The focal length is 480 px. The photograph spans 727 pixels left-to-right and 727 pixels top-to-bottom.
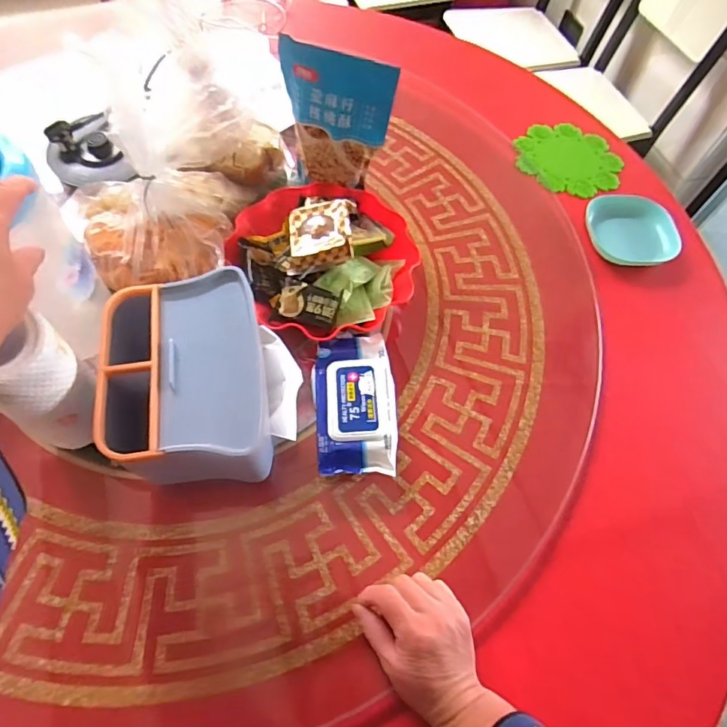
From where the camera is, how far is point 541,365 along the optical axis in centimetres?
61.0

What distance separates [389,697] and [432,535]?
0.15m

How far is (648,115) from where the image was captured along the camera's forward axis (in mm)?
1461

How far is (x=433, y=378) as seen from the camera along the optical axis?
0.59 m

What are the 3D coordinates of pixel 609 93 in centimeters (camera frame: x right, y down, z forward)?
(79.7, -87.5, 154.2)

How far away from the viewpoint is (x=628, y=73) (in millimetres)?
1564

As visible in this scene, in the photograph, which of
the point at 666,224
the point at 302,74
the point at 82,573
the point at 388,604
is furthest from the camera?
the point at 666,224

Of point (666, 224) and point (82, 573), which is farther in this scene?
point (666, 224)

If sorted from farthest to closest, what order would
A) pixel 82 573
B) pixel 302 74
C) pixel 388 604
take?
pixel 302 74
pixel 82 573
pixel 388 604

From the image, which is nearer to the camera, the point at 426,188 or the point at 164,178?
the point at 164,178

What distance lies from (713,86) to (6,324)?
1.74m

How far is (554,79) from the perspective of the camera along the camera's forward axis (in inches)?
63.66

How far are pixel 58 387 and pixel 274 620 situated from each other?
29.2 cm

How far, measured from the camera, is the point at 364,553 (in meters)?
0.50

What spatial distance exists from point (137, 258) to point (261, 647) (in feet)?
1.45

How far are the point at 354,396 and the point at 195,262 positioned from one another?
25.0 centimetres

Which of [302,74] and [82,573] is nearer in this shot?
[82,573]

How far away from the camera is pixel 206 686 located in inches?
17.08

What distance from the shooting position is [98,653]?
0.44m

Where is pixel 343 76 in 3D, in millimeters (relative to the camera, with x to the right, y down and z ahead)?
(-24, -340, 565)

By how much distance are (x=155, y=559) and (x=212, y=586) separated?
65 mm

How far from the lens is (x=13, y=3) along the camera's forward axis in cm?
167.4

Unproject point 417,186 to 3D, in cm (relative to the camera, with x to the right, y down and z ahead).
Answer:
(8.6, -27.9, 75.0)
